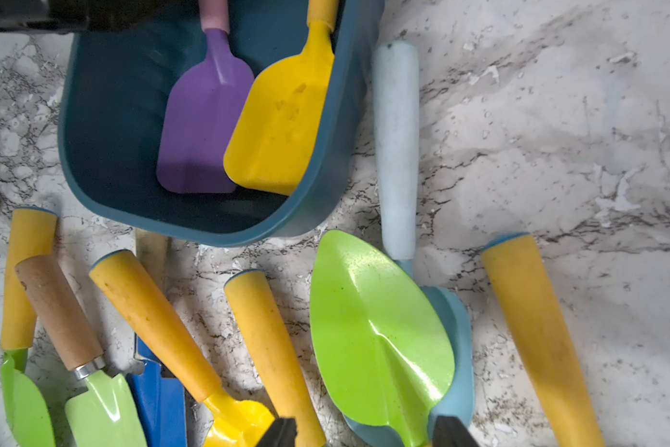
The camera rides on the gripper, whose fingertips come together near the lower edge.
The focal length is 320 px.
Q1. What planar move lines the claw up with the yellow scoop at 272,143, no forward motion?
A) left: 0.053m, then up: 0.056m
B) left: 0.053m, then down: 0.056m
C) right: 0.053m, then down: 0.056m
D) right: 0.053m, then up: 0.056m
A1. A

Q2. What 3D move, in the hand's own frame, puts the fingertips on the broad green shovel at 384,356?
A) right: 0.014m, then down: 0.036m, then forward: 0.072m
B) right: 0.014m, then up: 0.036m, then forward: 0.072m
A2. A

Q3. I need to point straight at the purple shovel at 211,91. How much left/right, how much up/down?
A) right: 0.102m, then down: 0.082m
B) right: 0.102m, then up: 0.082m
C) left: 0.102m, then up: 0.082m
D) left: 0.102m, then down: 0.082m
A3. C

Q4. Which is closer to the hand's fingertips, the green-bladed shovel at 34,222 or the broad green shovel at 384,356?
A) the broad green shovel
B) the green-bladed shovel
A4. A

